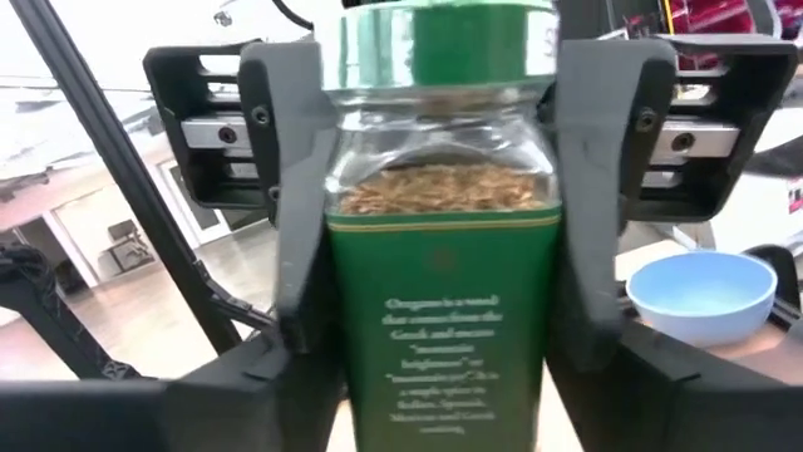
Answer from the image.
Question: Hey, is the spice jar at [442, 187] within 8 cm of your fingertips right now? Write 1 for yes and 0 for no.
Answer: 1

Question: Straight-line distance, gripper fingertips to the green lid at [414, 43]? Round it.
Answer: The fingertips are 3 in from the green lid at [414, 43].

